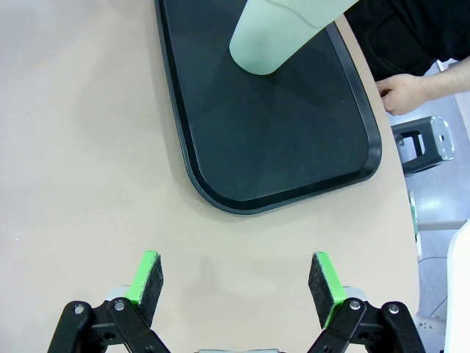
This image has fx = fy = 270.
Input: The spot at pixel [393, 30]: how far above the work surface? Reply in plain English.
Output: Its height is 21 mm.
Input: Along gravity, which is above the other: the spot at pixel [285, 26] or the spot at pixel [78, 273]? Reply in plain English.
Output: It's the spot at pixel [285, 26].
